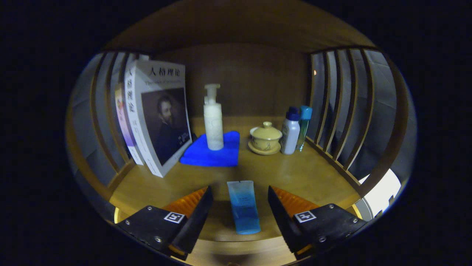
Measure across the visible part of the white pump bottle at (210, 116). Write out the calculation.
Real size ≈ 4.3 cm
Endpoints: (203, 117), (222, 116)
Size in the image = √((222 − 203)² + (117 − 116)²) = 19 px
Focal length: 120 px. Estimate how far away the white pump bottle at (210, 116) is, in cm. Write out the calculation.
Distance = focal length × real size / size in the image = 120 × 4.3 / 19 = 27.2 cm
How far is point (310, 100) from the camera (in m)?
0.330
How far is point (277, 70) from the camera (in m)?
0.310
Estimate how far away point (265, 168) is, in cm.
25.3
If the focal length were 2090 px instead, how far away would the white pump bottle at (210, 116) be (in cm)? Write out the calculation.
Distance = focal length × real size / size in the image = 2090 × 4.3 / 19 = 473.0 cm
